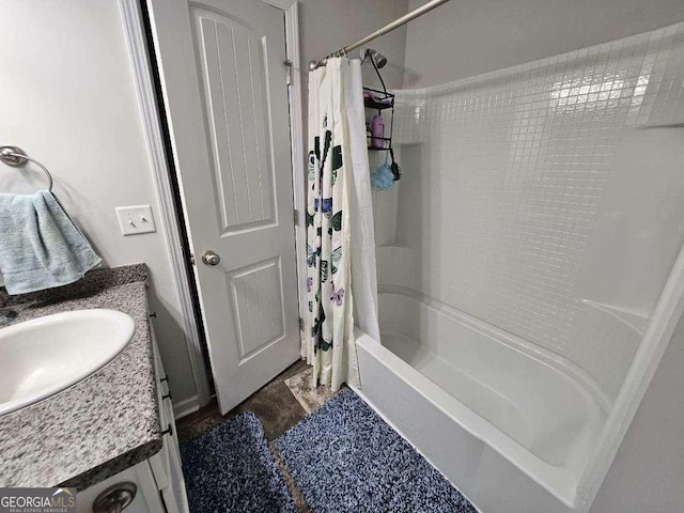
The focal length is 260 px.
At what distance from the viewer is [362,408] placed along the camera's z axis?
4.72 feet

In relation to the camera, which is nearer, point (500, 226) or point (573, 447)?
point (573, 447)

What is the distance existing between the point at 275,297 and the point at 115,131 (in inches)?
38.7

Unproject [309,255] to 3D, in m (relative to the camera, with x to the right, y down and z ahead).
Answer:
(-0.19, 0.00, 1.50)

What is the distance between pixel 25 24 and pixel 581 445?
2.30 m

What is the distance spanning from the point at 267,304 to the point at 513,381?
55.2 inches

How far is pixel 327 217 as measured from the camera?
131cm

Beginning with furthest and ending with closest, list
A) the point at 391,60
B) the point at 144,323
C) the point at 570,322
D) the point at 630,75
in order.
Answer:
the point at 391,60
the point at 570,322
the point at 630,75
the point at 144,323

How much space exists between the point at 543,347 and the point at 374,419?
948 mm

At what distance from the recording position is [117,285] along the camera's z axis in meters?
1.04

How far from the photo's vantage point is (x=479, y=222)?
5.00 ft

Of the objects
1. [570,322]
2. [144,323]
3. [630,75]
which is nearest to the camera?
[144,323]

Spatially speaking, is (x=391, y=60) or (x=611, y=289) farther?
(x=391, y=60)

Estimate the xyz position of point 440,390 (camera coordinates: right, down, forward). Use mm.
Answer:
(416, 564, 1102)

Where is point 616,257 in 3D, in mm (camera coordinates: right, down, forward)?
(1152, 2, 1101)

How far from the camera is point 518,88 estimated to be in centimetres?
126

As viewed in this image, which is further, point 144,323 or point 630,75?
point 630,75

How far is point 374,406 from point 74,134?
173cm

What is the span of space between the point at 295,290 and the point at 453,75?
1573 millimetres

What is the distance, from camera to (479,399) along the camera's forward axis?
144cm

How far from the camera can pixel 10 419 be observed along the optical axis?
493 millimetres

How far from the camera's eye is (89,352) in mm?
792

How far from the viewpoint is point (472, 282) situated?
1.61 m
